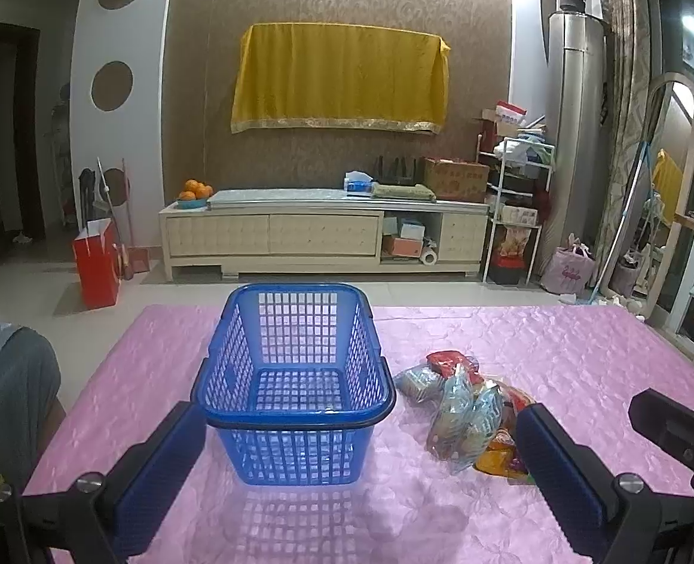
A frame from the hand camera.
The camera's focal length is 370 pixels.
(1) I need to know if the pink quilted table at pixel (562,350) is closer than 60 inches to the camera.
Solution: Yes
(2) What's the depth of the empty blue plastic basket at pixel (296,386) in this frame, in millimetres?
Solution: 492
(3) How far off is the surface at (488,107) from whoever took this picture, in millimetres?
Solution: 1896
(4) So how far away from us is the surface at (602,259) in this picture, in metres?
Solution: 1.79
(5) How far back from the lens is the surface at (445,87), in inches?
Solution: 69
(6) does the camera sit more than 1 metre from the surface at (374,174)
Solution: Yes
